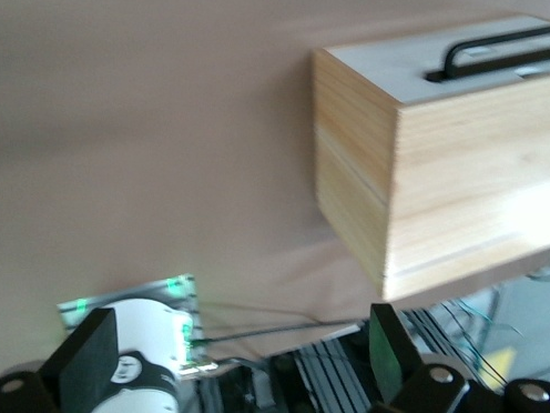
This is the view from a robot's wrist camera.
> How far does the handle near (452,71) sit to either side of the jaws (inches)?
Right: 7.6 inches.
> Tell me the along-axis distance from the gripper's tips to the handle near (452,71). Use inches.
11.2 inches.
